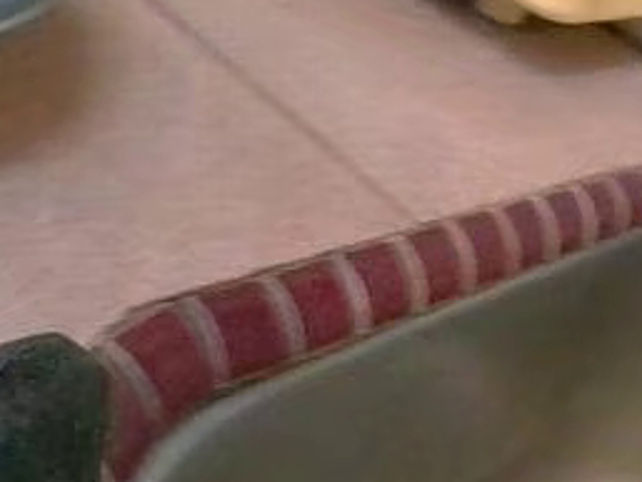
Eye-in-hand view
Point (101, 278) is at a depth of 175 millimetres.
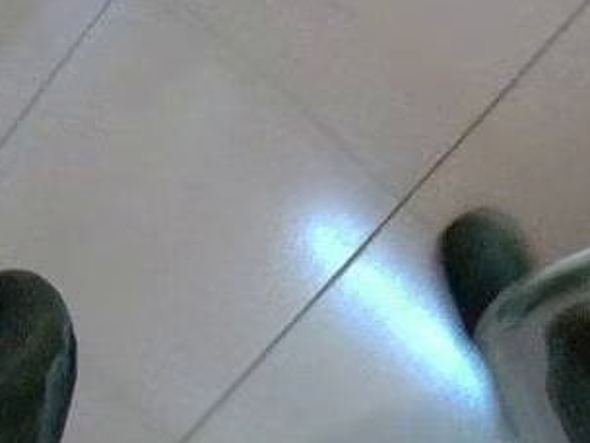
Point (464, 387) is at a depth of 624 millimetres.
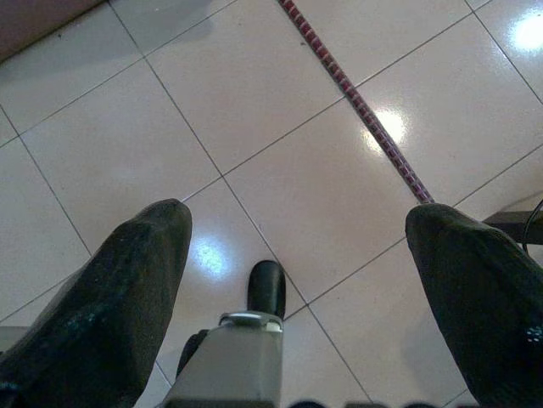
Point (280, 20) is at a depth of 671 millimetres.
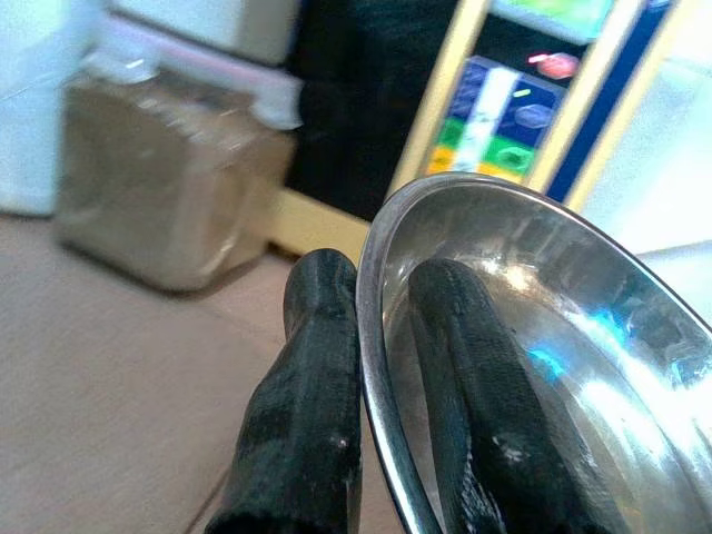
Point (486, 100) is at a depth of 295 millimetres.
